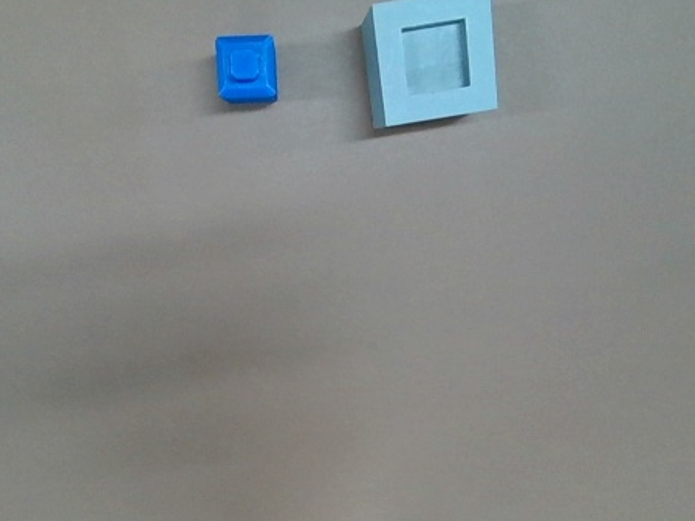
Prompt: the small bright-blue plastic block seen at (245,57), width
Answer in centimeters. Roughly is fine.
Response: 5 centimeters

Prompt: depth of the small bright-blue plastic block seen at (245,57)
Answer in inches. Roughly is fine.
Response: 18 inches

